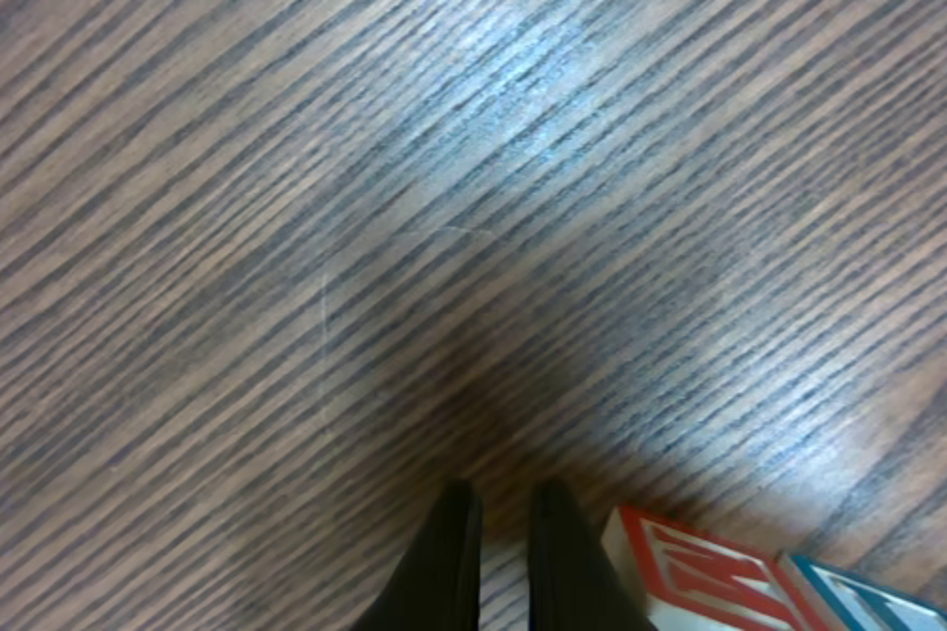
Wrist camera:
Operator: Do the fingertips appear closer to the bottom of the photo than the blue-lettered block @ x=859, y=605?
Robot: No
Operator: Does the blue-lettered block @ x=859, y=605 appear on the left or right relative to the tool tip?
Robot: Right
